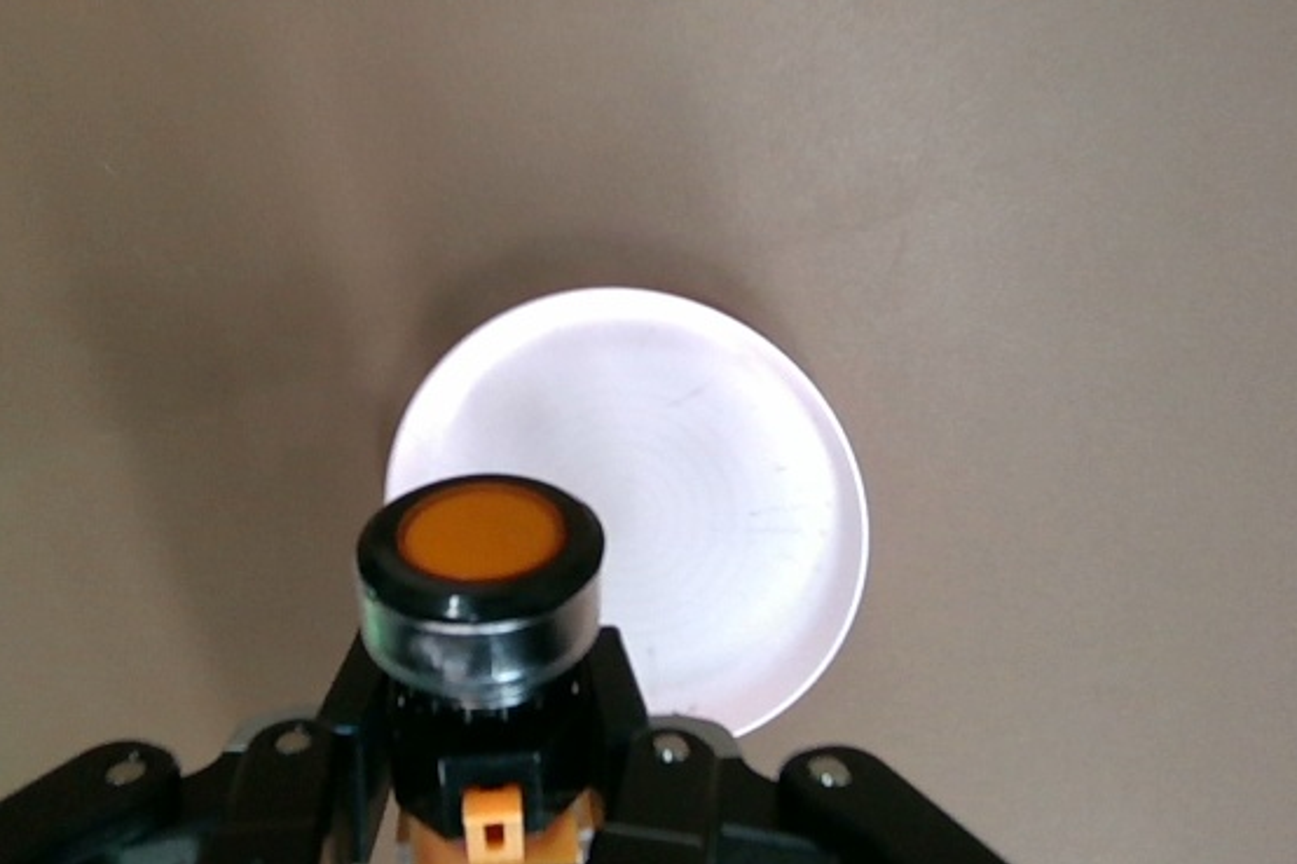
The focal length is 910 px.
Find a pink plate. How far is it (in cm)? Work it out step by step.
Pixel: (708, 485)
Opposite edges: (470, 335), (847, 633)
Size in pixels = √((847 − 470)² + (633 − 335)²) = 481 px
Real size ≈ 18.0 cm
Depth = focal length × real size / size in pixels = 910 × 18.0 / 481 = 34.1 cm
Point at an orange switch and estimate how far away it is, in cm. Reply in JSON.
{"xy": [481, 591], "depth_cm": 11.8}
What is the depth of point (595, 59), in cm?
34.3
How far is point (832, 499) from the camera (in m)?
0.34
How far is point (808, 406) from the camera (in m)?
0.33
